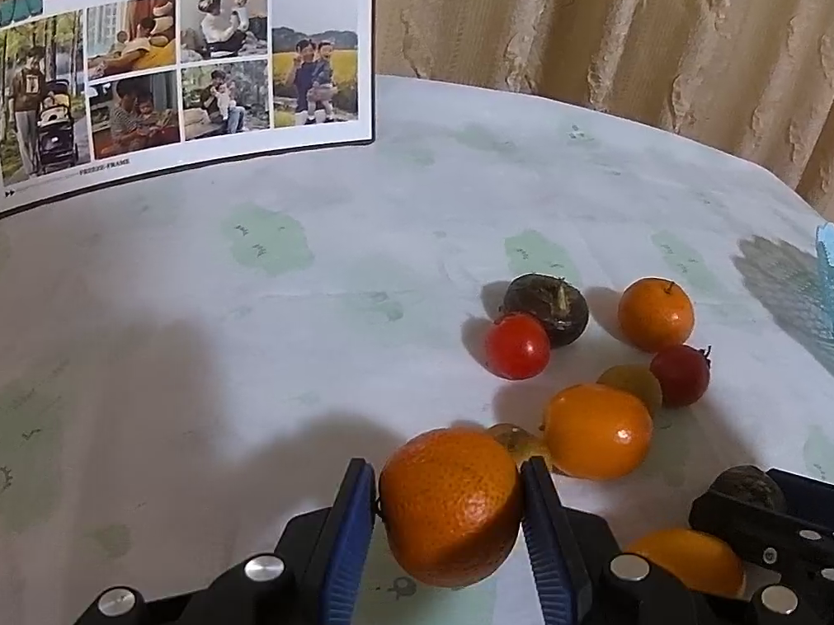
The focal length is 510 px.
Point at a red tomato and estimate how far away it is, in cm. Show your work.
Pixel: (518, 350)
Edges: (513, 314), (520, 378)
Size in pixels = sqrt((520 - 513)**2 + (378 - 314)**2) = 64 px
Actual size ~ 2.7 cm
Distance = focal length * actual size / size in pixels = 510 * 2.7 / 64 = 21.5 cm
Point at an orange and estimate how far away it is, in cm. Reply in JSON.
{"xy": [449, 491], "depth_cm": 10.5}
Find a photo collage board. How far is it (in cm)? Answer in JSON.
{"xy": [165, 71], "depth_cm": 26.2}
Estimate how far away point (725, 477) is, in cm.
16.6
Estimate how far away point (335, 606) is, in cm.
7.3
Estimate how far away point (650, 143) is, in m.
0.50
